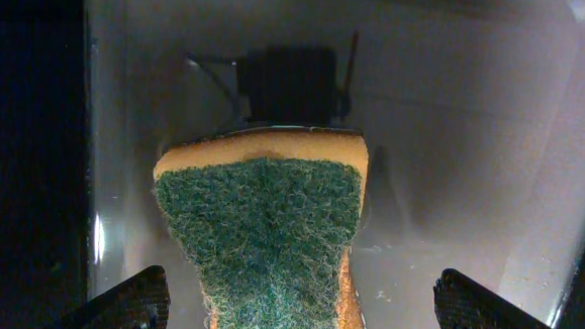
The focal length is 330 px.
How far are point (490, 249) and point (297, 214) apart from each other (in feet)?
0.268

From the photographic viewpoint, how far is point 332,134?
81 mm

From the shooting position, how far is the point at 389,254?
0.376 ft

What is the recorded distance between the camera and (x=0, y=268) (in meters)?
0.108

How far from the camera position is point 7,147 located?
0.098 metres

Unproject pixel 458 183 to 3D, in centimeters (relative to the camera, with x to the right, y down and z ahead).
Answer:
(5.6, 0.6, 10.9)

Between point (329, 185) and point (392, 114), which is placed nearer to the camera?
point (329, 185)

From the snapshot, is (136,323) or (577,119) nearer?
(136,323)

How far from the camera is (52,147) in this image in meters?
0.100

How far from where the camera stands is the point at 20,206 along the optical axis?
0.339 feet

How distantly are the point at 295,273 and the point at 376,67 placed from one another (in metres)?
0.065

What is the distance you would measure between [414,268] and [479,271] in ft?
0.081

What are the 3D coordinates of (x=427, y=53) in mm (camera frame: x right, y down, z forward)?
(41, -34, 99)

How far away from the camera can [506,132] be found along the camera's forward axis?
0.344ft

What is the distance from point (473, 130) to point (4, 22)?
14.1 cm

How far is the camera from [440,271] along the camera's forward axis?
11.7cm

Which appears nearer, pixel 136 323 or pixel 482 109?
pixel 136 323

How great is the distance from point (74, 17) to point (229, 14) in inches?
1.68

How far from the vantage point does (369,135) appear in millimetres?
104

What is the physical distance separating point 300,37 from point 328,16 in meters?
0.010

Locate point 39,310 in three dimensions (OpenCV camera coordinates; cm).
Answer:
(-8.6, 5.0, 11.2)
